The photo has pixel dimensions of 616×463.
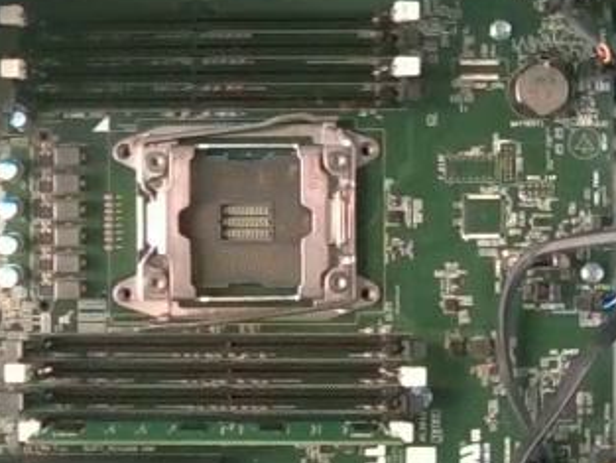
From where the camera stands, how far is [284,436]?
0.295 metres

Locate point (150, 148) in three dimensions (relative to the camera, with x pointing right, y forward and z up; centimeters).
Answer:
(-6.1, 29.6, 3.2)

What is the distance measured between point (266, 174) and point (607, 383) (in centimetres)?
15.6

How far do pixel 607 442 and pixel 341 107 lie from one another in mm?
167

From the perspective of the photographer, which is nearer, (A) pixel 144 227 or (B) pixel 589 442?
(A) pixel 144 227

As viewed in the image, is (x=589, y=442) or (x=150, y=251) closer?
(x=150, y=251)

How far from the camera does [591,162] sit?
1.042 ft

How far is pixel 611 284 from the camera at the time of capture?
31.6 centimetres

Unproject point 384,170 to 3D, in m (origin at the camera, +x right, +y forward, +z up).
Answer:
(0.029, 0.309, 0.024)

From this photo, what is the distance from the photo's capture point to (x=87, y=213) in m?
0.297

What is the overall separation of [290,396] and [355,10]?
0.152 metres

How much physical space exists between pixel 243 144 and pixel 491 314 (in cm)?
11.7

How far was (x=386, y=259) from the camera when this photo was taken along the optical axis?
1.015 ft

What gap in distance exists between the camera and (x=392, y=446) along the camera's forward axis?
310 mm

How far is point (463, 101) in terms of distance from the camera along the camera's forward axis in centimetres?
31.2

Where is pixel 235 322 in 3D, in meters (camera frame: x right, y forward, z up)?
(-0.029, 0.299, -0.035)

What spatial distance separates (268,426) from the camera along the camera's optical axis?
0.289 metres

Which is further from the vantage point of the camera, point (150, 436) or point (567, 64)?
point (567, 64)

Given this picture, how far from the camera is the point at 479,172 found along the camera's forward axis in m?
0.313

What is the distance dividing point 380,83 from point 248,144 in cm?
5.6

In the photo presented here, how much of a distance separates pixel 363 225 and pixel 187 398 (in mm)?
96
